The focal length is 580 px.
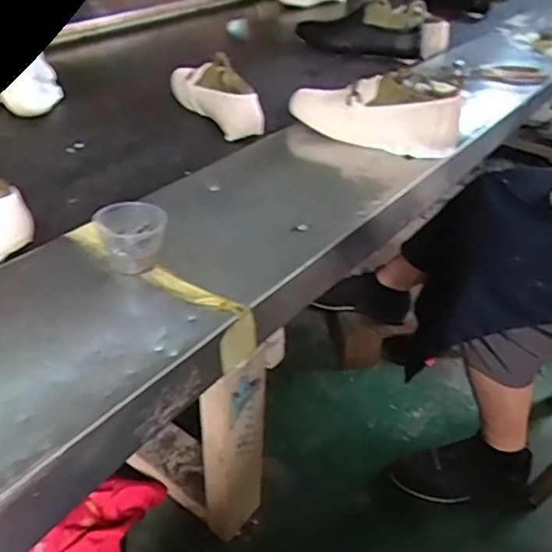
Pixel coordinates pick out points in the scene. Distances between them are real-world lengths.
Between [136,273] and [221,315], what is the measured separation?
0.342ft

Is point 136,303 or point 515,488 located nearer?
point 136,303

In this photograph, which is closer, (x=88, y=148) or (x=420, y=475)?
(x=88, y=148)

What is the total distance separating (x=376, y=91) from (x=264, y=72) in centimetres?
62.8

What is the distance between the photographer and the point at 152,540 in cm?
103.6

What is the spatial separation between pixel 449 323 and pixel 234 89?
48.9 cm

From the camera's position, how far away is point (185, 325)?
496mm

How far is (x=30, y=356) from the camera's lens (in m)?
0.47

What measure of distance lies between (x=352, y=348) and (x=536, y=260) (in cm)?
62.3

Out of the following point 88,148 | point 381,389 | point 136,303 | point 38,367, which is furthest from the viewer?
point 381,389

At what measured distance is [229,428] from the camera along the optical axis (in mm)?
857

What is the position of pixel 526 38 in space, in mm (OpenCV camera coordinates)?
(565, -535, 1313)

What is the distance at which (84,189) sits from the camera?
2.542ft

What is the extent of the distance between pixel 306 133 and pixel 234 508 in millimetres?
633

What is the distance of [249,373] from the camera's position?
829mm

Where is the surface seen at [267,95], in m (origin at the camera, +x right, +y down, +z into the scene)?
(-0.021, -0.415, 1.340)

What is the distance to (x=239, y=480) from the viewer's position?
93.7cm

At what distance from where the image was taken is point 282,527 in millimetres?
1074

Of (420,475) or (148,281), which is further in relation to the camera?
(420,475)

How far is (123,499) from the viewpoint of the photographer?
3.476ft

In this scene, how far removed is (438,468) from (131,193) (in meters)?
0.80

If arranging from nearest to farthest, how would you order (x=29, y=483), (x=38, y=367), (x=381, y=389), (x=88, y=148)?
1. (x=29, y=483)
2. (x=38, y=367)
3. (x=88, y=148)
4. (x=381, y=389)

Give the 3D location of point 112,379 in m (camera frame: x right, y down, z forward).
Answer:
(-0.126, 0.080, 0.449)
